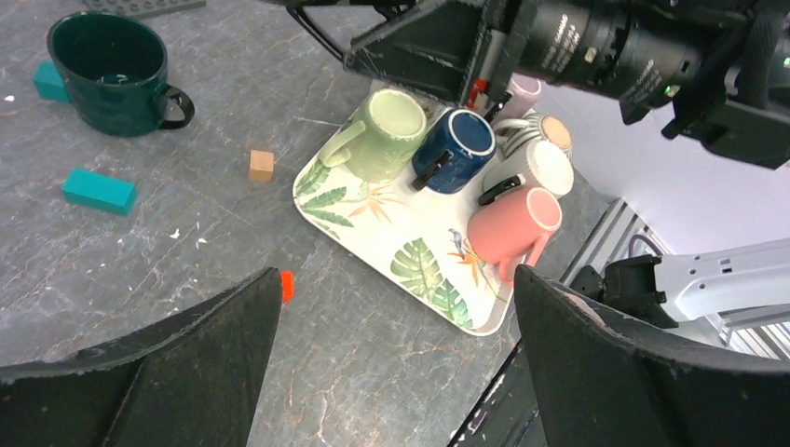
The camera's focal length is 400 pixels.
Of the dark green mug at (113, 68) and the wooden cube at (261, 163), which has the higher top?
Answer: The dark green mug.
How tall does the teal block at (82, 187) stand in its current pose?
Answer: About 2.6 cm.
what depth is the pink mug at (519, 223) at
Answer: About 48.1 cm.
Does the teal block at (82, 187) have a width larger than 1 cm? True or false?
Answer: True.
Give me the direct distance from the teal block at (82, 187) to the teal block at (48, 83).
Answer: About 11.9 cm.
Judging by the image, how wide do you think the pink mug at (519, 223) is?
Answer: About 12.1 cm.
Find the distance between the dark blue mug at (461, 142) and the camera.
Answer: About 49.3 cm.
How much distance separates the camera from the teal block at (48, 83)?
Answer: About 38.6 cm.
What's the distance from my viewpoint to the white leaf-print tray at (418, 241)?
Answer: About 51.4 cm.
